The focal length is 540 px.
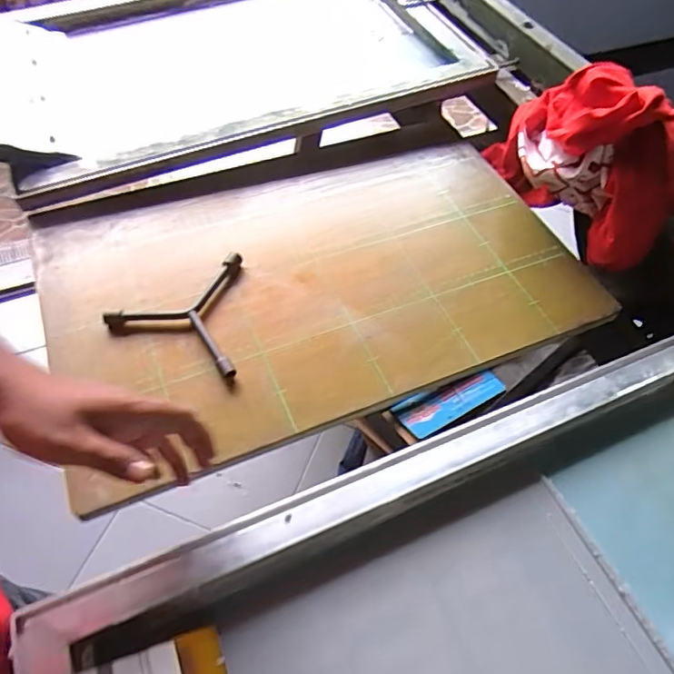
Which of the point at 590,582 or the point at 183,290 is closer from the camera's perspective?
the point at 590,582

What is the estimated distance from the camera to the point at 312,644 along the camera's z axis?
398 millimetres

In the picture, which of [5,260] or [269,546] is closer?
[269,546]

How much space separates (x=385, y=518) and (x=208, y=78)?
38.87 inches

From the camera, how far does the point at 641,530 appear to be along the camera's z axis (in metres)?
0.462

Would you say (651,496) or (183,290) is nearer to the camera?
(651,496)

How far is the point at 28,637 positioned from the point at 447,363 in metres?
0.414

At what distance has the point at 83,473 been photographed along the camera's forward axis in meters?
0.453

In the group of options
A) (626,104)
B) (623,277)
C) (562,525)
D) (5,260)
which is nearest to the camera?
(562,525)

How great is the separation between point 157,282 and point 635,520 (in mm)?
526

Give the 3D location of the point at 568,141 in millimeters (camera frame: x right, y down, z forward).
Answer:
(258, -218, 597)

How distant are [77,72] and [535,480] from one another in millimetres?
978

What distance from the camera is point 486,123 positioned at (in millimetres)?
807

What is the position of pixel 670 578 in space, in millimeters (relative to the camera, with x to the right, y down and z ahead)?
(274, 198, 439)

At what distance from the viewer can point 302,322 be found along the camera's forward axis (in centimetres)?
57.8

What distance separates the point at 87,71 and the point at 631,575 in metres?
1.073

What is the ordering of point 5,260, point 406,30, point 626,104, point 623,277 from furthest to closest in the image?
point 5,260, point 406,30, point 623,277, point 626,104

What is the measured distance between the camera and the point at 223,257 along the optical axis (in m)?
0.617

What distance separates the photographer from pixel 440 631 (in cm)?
40.4

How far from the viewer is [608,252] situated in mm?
600

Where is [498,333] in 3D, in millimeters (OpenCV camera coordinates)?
(171, -3, 570)

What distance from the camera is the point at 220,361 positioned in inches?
20.59

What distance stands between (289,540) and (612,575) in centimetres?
26.3
